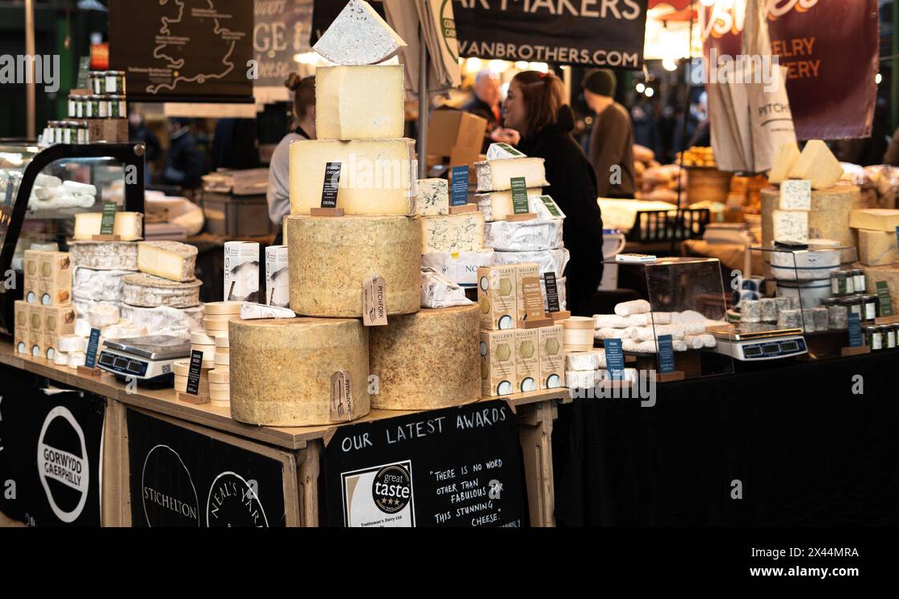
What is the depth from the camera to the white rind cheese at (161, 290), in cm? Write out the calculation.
Edge pixels: (122, 288), (200, 295)
Actual size across the line of sight ≈ 31.8 cm
Size in the image = √((200 − 122)² + (295 − 288)²) = 78 px
Focal length ≈ 1170 px
Distance from the camera = focal length × actual size ÷ size in the image = 1170 × 31.8 ÷ 78 = 477.0 cm
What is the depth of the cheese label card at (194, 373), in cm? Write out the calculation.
Edge pixels: (197, 350), (191, 395)
Actual size across the line of sight ≈ 16.3 cm
Size in the image = √((197 − 191)² + (395 − 350)²) = 45 px
Distance from the camera = focal length × actual size ÷ size in the image = 1170 × 16.3 ÷ 45 = 423.8 cm
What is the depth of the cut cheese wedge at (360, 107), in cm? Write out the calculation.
Edge pixels: (315, 102), (404, 102)
Actual size across the line of sight ≈ 29.8 cm
Size in the image = 404 − 315 = 89 px
Distance from the camera = focal length × actual size ÷ size in the image = 1170 × 29.8 ÷ 89 = 391.8 cm
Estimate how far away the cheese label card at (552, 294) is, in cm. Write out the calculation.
Edge pixels: (548, 271), (553, 312)
Actual size across the line of sight ≈ 16.1 cm
Size in the image = √((553 − 548)² + (312 − 271)²) = 41 px
Distance from the camera = focal length × actual size ÷ size in the image = 1170 × 16.1 ÷ 41 = 459.4 cm
